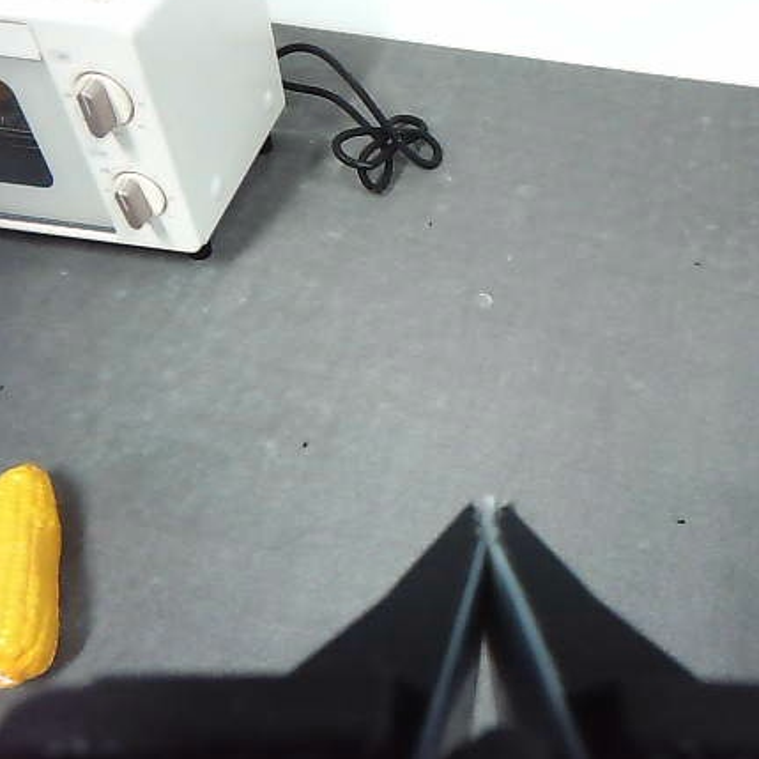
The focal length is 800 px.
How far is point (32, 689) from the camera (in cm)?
42.1
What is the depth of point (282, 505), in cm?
49.9
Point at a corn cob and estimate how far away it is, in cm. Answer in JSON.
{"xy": [9, 614], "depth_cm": 40.6}
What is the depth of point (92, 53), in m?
0.455
